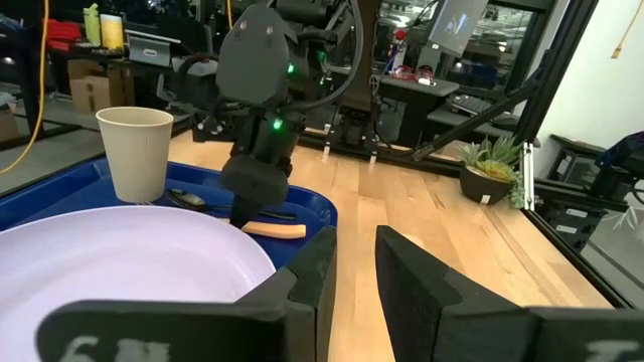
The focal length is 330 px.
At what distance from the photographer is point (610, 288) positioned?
470 mm

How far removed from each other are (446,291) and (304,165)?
2.073 ft

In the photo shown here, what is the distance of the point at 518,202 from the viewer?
0.710 metres

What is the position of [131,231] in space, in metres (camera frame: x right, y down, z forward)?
(-0.205, 0.051, 0.342)

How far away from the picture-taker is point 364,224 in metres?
0.508

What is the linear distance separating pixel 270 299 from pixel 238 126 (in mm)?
273

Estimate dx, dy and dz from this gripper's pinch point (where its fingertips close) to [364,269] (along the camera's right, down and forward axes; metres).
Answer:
(0.040, 0.088, 0.296)

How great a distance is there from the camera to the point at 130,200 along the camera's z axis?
1.378 feet

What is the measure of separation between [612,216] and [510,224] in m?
0.595

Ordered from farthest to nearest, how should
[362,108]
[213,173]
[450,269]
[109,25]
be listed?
[109,25]
[362,108]
[213,173]
[450,269]

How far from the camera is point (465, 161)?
722mm

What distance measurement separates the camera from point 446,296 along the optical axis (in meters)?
0.061

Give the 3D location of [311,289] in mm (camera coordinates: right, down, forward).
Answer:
(-3, 21, 65)

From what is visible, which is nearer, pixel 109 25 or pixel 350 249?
pixel 350 249

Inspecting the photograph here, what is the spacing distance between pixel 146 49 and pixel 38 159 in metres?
1.112

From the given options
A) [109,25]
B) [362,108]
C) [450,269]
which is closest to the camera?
[450,269]

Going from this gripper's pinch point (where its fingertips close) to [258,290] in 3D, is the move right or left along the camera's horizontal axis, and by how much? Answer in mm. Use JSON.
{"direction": "left", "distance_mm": 24}

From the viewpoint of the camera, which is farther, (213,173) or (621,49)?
(621,49)

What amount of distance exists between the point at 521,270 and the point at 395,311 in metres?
0.487

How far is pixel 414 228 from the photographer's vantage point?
52.9 cm

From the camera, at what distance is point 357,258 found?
1.390 ft

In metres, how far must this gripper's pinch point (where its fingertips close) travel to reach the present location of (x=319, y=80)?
0.253

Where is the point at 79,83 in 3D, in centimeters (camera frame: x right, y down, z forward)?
(-232.1, -94.6, 305.3)

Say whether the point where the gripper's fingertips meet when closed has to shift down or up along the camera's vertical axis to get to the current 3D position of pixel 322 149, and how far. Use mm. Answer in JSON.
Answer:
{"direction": "up", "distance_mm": 103}

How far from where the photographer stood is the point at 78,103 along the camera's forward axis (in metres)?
3.119

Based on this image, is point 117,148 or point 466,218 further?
point 466,218

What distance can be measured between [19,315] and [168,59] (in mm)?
2097
